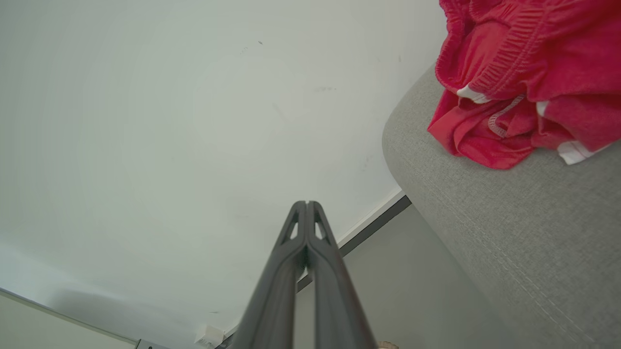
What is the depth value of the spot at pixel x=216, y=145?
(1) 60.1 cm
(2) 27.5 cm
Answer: (1) 60.1 cm
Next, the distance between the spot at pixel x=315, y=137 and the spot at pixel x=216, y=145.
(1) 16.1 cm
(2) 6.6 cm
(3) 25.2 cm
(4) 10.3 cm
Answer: (3) 25.2 cm
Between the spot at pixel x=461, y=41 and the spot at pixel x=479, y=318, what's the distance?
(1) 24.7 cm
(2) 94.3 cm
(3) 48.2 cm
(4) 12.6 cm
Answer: (3) 48.2 cm
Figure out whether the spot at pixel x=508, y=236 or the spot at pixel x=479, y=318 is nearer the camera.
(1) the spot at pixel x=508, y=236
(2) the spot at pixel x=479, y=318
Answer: (1) the spot at pixel x=508, y=236
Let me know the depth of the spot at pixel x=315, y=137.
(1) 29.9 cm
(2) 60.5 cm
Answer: (2) 60.5 cm
